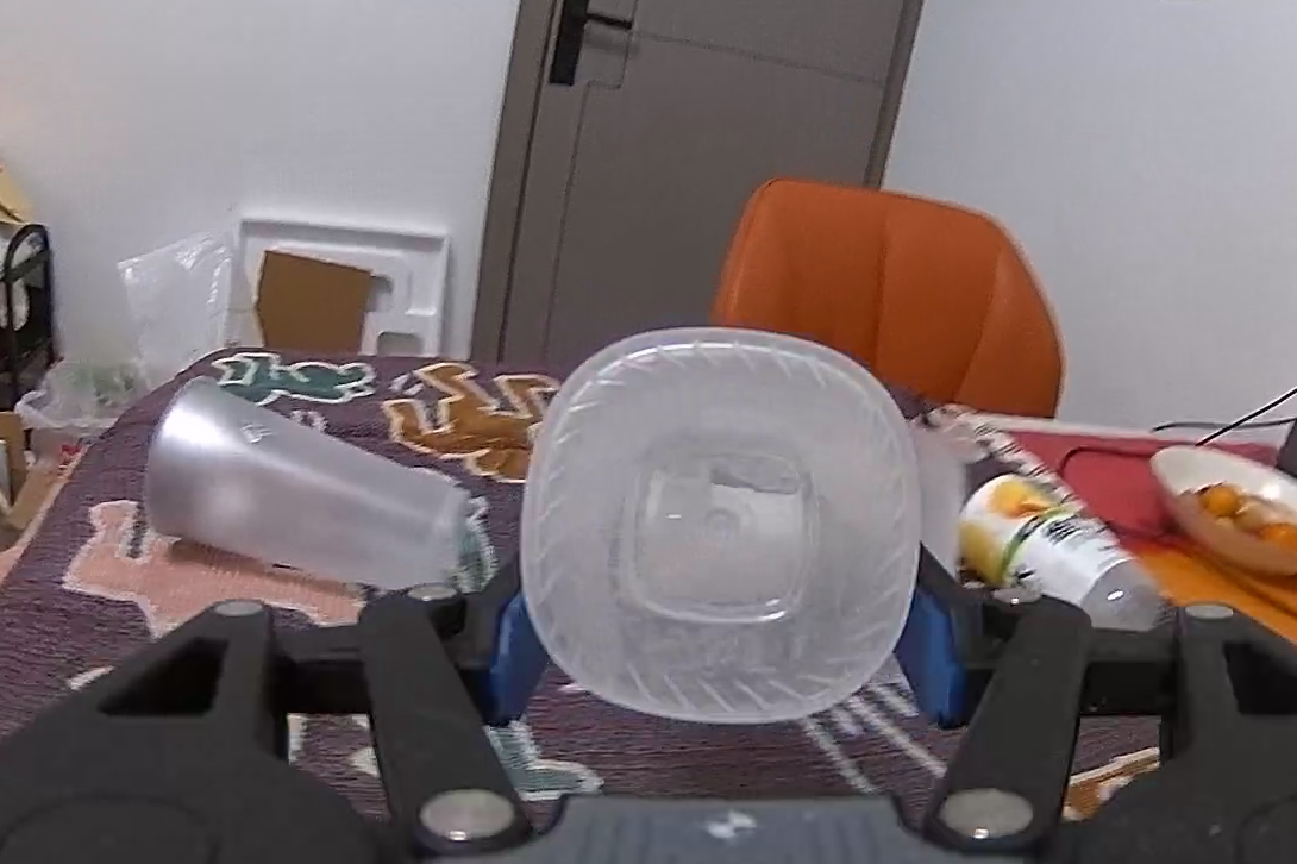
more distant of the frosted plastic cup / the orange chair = the orange chair
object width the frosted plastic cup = 2.1 inches
